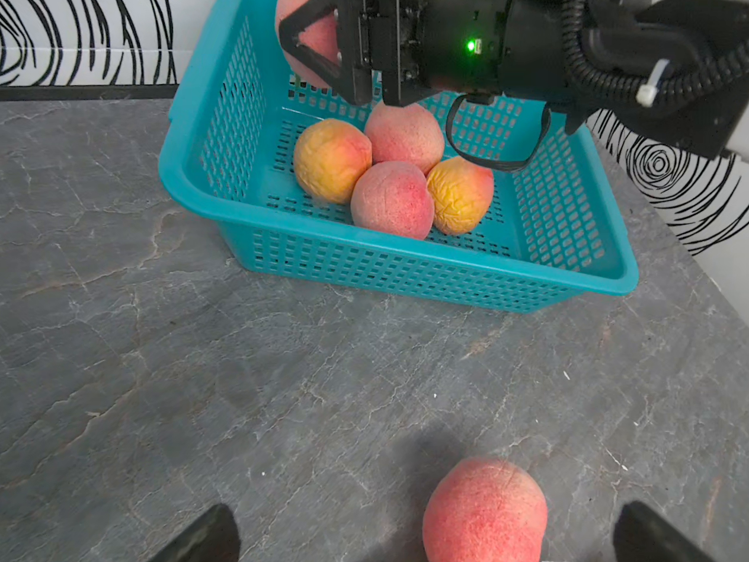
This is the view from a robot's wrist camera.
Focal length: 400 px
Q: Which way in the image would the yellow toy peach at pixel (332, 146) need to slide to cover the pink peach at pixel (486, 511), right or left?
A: Right.
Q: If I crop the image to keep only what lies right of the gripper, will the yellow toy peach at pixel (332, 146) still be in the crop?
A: No.
